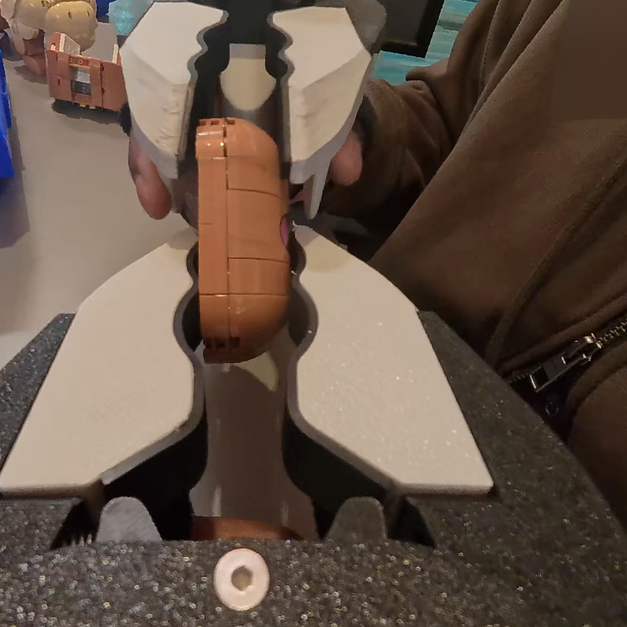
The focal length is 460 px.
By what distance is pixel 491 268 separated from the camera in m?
0.242

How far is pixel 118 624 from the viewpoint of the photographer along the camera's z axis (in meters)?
0.047

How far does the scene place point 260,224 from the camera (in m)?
0.104

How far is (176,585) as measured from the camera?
0.051 m

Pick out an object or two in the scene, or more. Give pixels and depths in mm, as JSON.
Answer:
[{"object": "small brown box build", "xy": [82, 76], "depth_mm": 309}, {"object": "rounded brown lego assembly", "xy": [241, 241], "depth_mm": 102}]

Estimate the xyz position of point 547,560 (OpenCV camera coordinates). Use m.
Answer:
(0.027, 0.029, 0.063)

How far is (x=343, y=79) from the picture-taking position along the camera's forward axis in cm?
11.9

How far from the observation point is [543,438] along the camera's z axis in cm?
7.8

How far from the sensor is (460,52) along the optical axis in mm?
309

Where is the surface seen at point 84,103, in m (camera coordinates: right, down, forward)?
(-0.185, -0.170, 0.326)

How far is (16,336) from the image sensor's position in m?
0.191

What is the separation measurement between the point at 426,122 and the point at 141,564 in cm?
32.5
